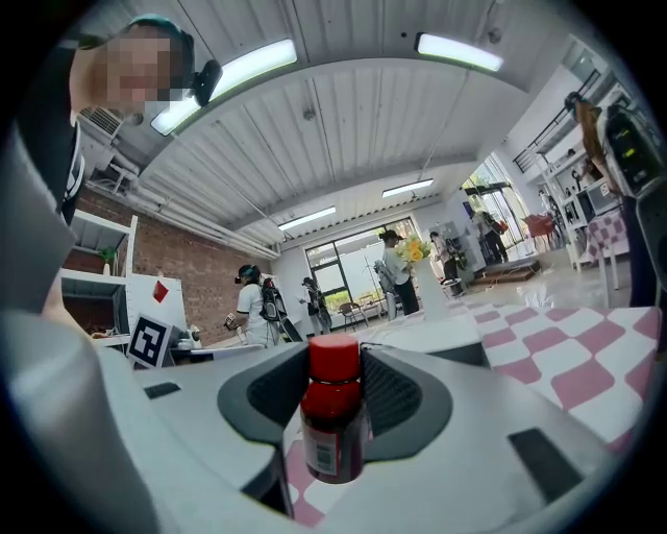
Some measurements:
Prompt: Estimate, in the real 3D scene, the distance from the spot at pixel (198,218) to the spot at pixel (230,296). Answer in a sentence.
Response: The actual distance between the spot at pixel (198,218) and the spot at pixel (230,296) is close to 1.61m.

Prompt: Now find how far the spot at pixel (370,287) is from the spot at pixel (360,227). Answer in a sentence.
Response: The Euclidean distance from the spot at pixel (360,227) to the spot at pixel (370,287) measures 1.77m.

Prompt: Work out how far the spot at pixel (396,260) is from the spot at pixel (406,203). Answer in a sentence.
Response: distance from the spot at pixel (396,260) to the spot at pixel (406,203) is roughly 3.44m

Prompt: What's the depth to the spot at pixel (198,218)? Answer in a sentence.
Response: In this image, the depth of the spot at pixel (198,218) is roughly 1.96m.

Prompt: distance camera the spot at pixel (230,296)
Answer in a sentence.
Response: The spot at pixel (230,296) appears at a camera distance of 2.81m.

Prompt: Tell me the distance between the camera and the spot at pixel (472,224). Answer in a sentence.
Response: The z-distance from the camera to the spot at pixel (472,224) is 4.08m.

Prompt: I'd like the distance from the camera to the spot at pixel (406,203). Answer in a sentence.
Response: The camera is separated from the spot at pixel (406,203) by 4.46m.

